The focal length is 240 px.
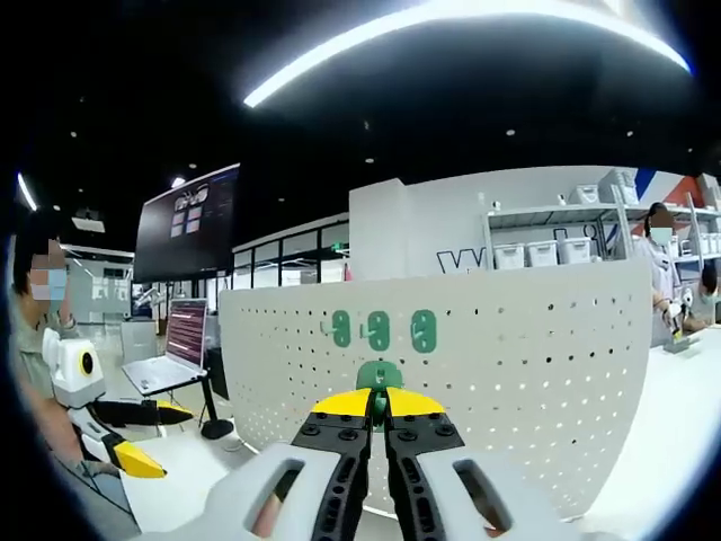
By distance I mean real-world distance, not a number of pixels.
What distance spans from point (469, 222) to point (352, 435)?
278.8 cm

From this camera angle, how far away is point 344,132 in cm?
210.5

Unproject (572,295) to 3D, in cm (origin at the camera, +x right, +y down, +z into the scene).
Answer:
(18.8, 1.7, 16.8)

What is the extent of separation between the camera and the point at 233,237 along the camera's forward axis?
58.3 cm

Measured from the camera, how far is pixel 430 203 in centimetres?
276.8

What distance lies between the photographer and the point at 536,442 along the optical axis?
16.5 cm

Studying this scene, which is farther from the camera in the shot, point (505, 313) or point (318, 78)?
point (318, 78)

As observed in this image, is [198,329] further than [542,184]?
No

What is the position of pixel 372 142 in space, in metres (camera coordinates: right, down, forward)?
(-0.024, -1.453, 2.274)

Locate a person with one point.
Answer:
(660, 264)

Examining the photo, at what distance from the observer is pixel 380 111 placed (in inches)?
71.89

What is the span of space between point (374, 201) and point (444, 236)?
1003 millimetres

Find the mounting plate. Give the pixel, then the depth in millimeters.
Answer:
(507,362), 194 millimeters

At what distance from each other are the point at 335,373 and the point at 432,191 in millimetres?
2868

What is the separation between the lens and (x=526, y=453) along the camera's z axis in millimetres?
167

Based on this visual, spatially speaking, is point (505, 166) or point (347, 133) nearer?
point (347, 133)

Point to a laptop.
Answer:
[168, 365]

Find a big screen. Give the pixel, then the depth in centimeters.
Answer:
(189, 223), 58.4 centimeters

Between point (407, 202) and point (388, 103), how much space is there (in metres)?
1.362

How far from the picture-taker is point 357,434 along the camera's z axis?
0.064 m

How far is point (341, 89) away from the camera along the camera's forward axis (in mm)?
1554
